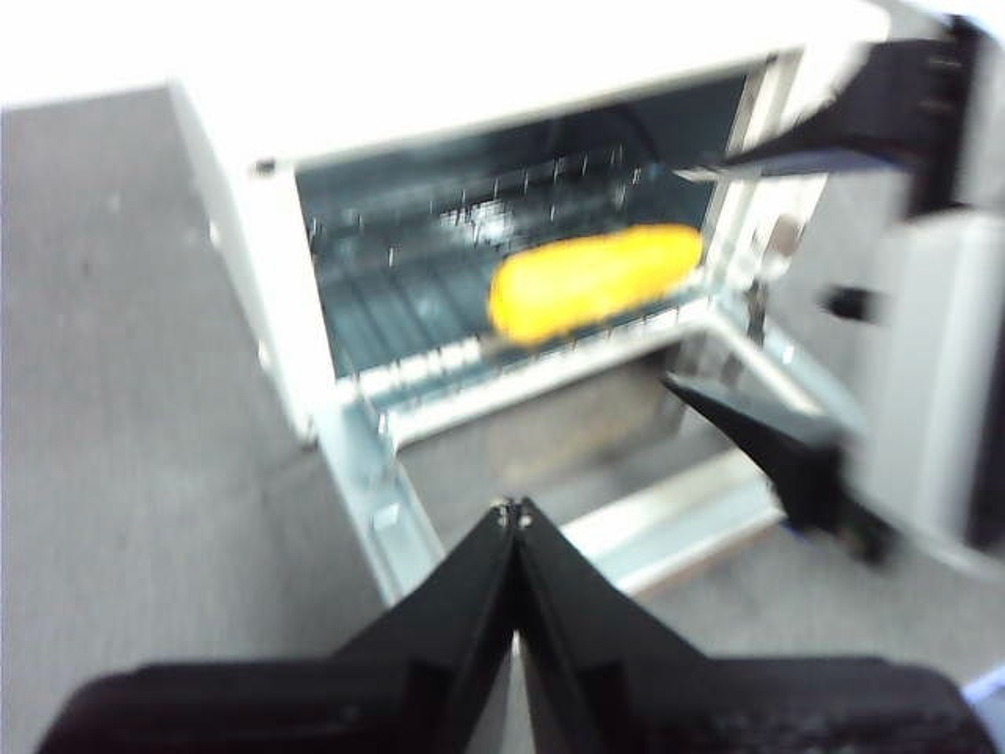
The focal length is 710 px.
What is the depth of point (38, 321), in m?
0.488
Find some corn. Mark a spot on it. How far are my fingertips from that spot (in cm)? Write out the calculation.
Where the fingertips would meet: at (519, 549), depth ≈ 12.3 cm
Corn: at (553, 289), depth ≈ 38.2 cm
Forward = object depth − fingertip depth = 38.2 − 12.3 = 25.9 cm
Right of the fingertips ≈ 2.0 cm
Down from the fingertips ≈ -7.7 cm
Total distance = √(forward² + right² + down²) = √(25.9² + 2.0² + (-7.7)²) = 27.1 cm
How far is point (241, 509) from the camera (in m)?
0.397
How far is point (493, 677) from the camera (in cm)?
9.7
